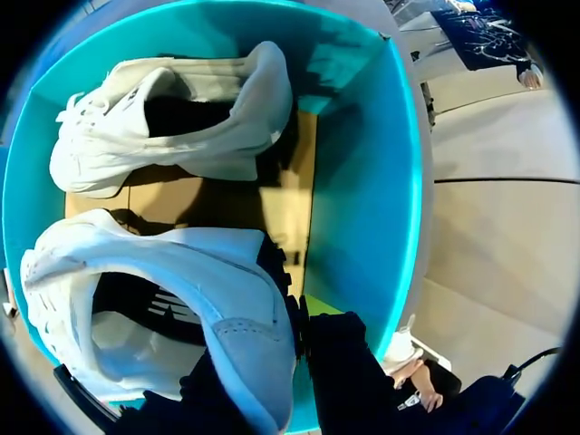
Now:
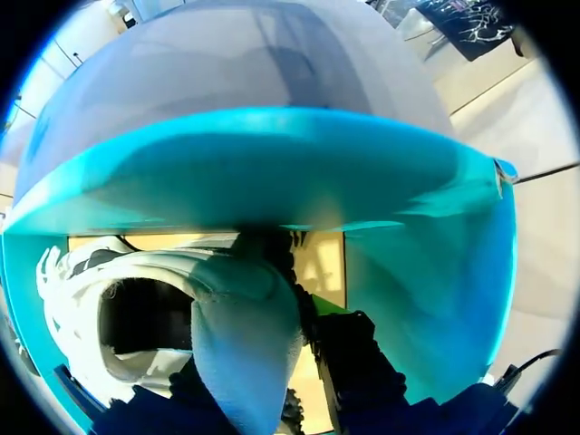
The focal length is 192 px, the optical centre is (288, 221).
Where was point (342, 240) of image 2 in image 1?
[315, 120]
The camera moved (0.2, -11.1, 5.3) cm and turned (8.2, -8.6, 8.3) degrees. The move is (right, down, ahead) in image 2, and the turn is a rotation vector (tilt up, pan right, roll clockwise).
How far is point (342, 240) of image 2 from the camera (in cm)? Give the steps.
Same point in image 1: (315, 120)
Lens distortion: too large to triangulate
Depth ≈ 15.7 cm
